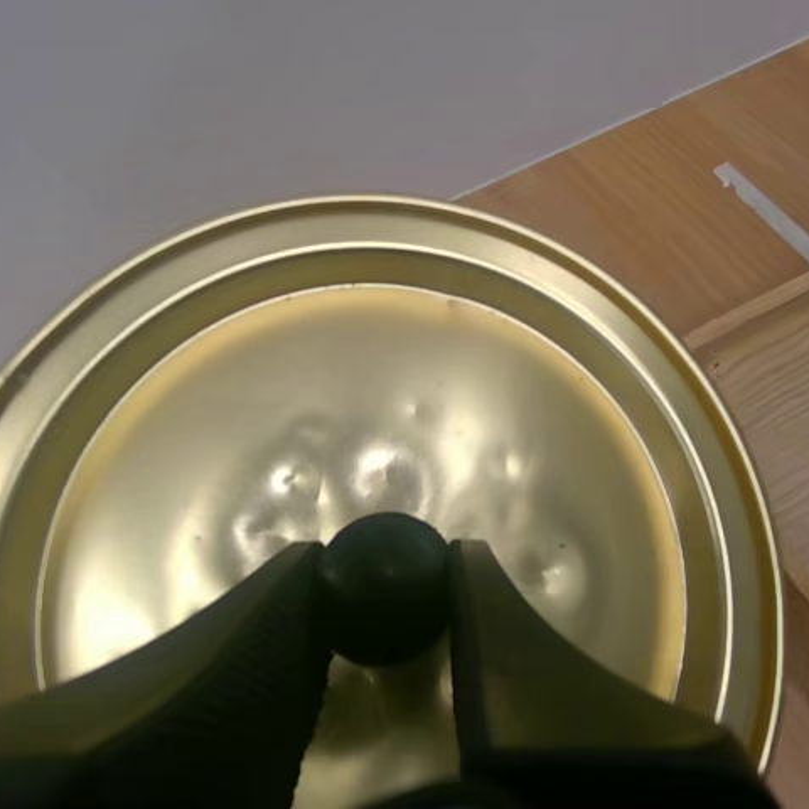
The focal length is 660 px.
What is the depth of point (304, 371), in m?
0.155
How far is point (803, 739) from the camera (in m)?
0.231
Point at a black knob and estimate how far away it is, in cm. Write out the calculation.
Location: (385, 563)
Edges: (381, 514), (388, 664)
Span in the image = sqrt((388 - 381)**2 + (664 - 514)**2) = 150 px
True span ~ 2.7 cm
Distance = focal length * true span / span in the image = 660 * 2.7 / 150 = 11.9 cm
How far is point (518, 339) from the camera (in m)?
0.161
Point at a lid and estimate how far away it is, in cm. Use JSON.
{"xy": [305, 366], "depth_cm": 15.6}
